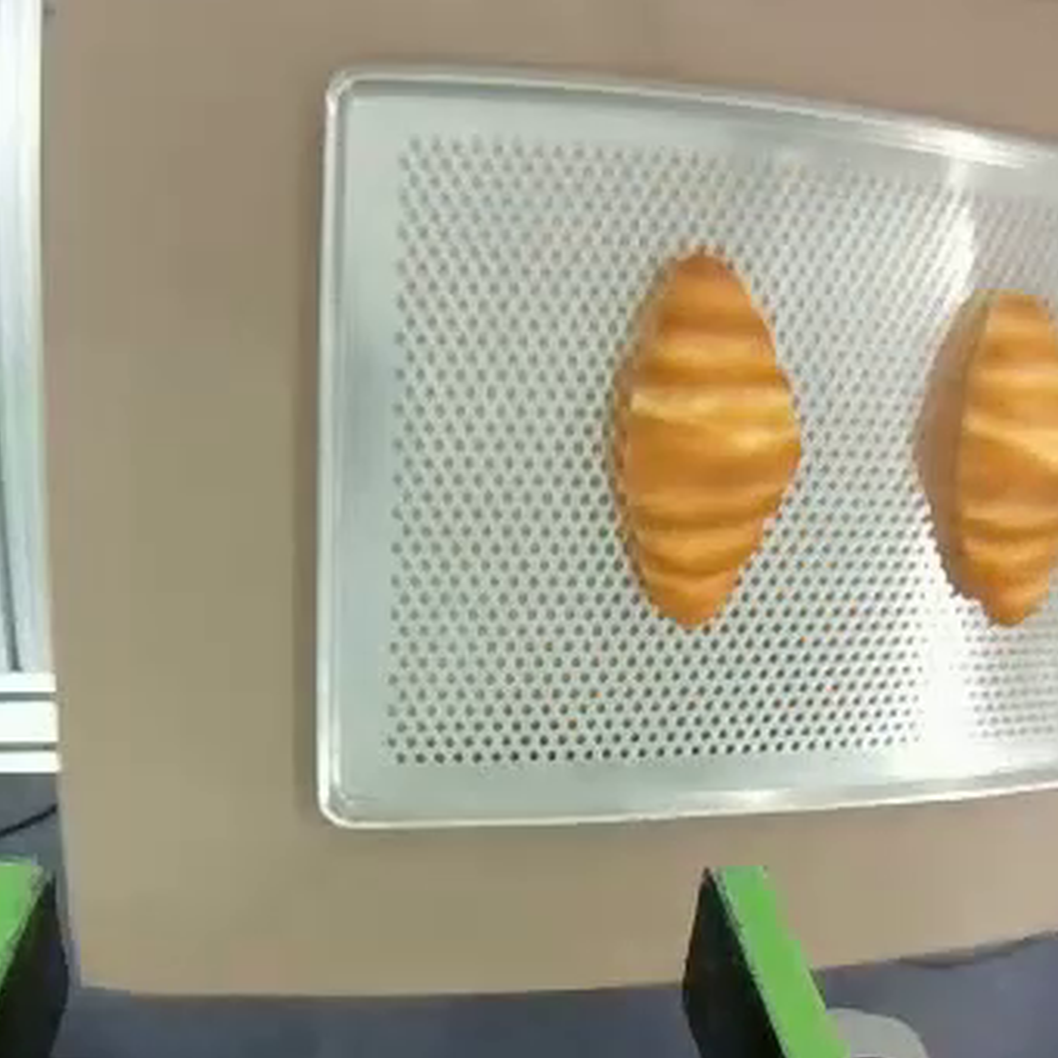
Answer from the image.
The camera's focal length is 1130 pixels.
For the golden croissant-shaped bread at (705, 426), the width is 71 mm.
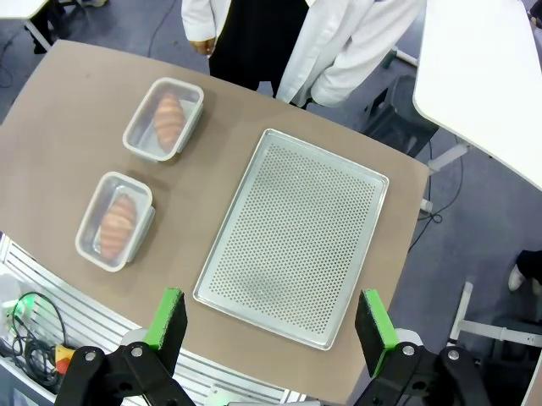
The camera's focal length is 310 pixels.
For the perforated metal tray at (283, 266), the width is 307 mm.
